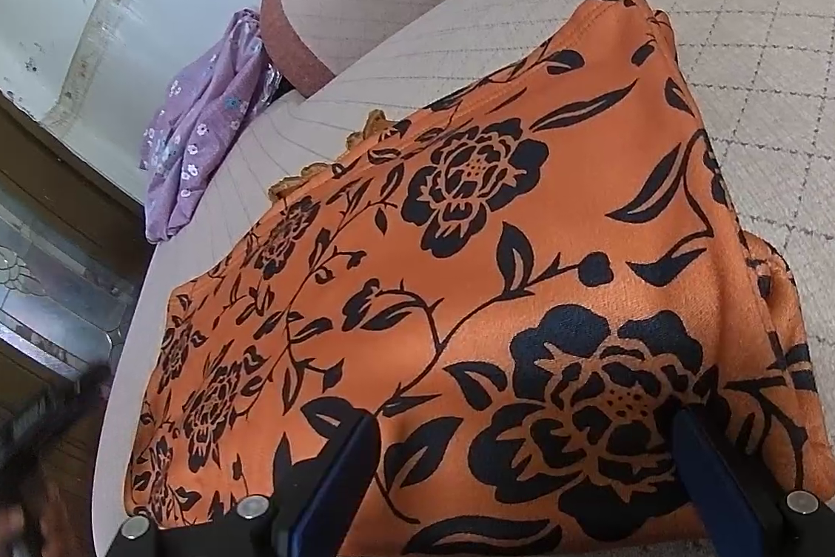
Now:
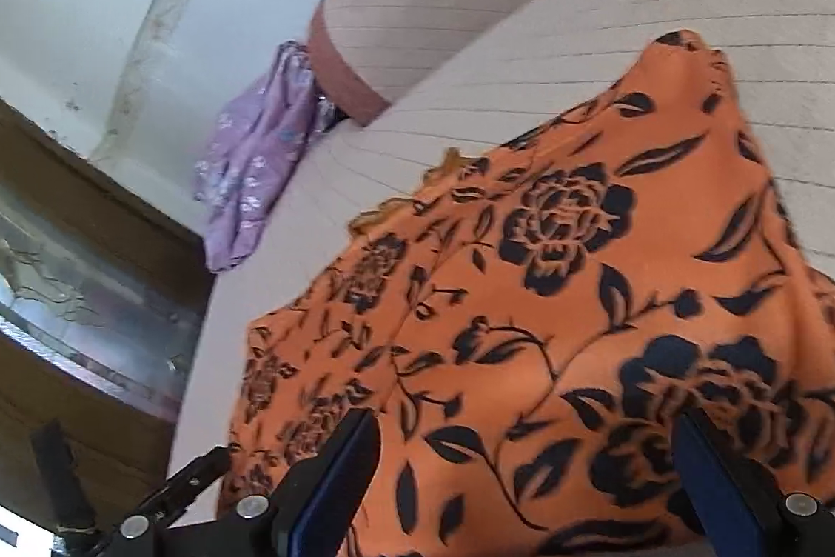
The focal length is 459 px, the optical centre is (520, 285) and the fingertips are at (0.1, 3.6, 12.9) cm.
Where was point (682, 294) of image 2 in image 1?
[589, 257]
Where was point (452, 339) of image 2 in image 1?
[344, 303]
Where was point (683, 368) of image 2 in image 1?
[588, 345]
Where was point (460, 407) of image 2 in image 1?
[339, 377]
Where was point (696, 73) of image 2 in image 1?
[631, 28]
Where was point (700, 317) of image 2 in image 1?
[610, 285]
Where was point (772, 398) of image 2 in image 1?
[694, 388]
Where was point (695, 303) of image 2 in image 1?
[604, 268]
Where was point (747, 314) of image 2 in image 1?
[665, 284]
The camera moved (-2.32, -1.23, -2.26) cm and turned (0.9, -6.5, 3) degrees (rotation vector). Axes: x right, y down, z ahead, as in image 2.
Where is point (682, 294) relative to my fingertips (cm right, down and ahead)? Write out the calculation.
In image 1: (589, 257)
Lens distortion: too large to triangulate
Depth by eye ≈ 16.2 cm
Right of the camera ≈ 6.0 cm
Down from the camera ≈ 0.4 cm
From the fingertips = (right, down, depth) - fingertips = (6.0, 0.4, 16.2) - (0.1, 3.6, 12.9) = (5.9, -3.2, 3.3) cm
Between the fingers? no
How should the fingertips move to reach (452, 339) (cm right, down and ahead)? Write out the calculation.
In image 1: (344, 303)
Lens distortion: too large to triangulate
Depth by eye ≈ 23.9 cm
Right of the camera = (x - centre x) * depth / focal length = (452 - 520) * 23.9 / 459 = -3.5 cm
Down from the camera = (y - centre y) * depth / focal length = (339 - 285) * 23.9 / 459 = 2.8 cm
From the fingertips = (right, down, depth) - fingertips = (-3.5, 2.8, 23.9) - (0.1, 3.6, 12.9) = (-3.6, -0.8, 11.0) cm
Between the fingers? no
